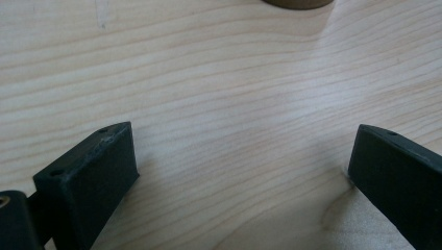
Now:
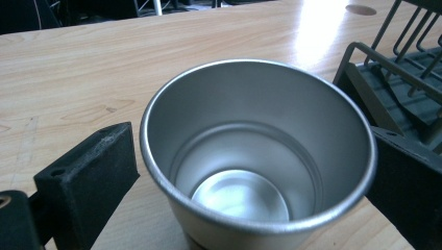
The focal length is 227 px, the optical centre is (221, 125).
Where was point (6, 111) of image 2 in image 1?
out of view
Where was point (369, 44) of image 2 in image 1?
out of view
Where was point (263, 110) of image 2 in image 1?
out of view
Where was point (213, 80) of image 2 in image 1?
out of view
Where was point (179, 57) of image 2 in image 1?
out of view
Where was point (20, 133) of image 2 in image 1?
out of view
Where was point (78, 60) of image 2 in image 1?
out of view
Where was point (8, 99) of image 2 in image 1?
out of view
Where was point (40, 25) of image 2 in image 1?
out of view
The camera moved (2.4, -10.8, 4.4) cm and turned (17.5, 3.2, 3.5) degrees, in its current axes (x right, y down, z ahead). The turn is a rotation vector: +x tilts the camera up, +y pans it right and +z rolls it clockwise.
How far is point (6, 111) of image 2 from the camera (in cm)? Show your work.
Same point in image 1: out of view, so can't triangulate
Estimated depth ≈ 20.1 cm
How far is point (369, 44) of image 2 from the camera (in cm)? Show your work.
Same point in image 1: out of view, so can't triangulate
Estimated depth ≈ 29.9 cm
